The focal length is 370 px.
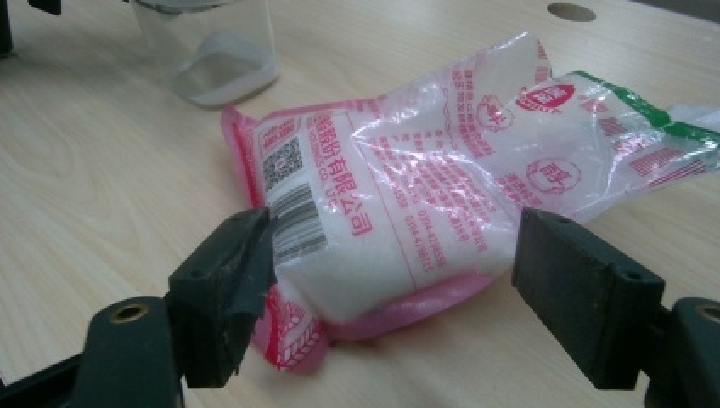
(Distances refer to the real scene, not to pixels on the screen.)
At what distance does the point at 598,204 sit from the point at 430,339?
8.5cm

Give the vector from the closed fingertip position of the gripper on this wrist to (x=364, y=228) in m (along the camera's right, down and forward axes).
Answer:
(-0.007, 0.002, 0.024)

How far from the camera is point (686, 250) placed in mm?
194

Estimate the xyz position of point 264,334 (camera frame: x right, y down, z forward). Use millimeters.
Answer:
(-35, 47, 134)

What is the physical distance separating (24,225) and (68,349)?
83 millimetres

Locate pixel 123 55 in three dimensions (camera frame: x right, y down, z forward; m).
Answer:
(-0.196, -0.124, 0.304)

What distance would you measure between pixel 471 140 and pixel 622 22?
34.5 centimetres

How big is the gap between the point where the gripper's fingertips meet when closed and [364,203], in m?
0.028

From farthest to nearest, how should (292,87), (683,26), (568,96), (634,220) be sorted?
(683,26) > (292,87) > (634,220) > (568,96)

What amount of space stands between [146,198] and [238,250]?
0.158m

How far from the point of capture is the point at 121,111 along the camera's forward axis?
0.254m

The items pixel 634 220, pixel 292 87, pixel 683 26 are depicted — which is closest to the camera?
pixel 634 220

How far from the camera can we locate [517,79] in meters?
0.188

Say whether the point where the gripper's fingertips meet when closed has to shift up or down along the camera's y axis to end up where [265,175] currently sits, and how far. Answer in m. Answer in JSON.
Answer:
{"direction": "up", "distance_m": 0.019}

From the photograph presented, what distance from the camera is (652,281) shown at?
0.208 feet

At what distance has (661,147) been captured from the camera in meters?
0.152

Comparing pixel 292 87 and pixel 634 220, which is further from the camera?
pixel 292 87

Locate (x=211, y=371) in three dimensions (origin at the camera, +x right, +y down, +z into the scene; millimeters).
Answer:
(-27, 31, 67)

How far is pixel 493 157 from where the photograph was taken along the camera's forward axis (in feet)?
0.529

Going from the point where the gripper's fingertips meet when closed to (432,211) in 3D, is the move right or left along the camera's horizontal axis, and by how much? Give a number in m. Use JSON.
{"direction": "right", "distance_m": 0.018}

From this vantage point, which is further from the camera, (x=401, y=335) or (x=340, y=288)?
(x=401, y=335)

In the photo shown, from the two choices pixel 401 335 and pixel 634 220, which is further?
pixel 634 220

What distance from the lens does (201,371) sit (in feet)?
0.222

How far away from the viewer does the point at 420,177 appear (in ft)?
0.479

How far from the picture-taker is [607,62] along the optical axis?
0.322 metres

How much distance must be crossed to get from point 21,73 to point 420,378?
0.357m

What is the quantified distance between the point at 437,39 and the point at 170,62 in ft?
0.738
